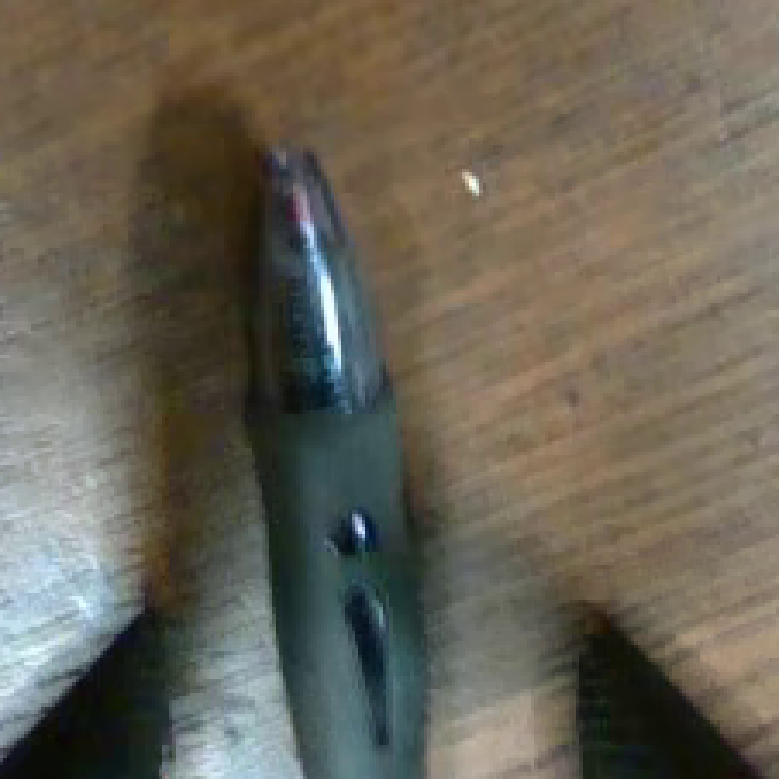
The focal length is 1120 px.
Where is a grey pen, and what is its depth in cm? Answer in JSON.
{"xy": [325, 405], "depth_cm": 8.0}
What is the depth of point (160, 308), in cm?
8.4
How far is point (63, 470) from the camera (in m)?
0.09
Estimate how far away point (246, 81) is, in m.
0.08
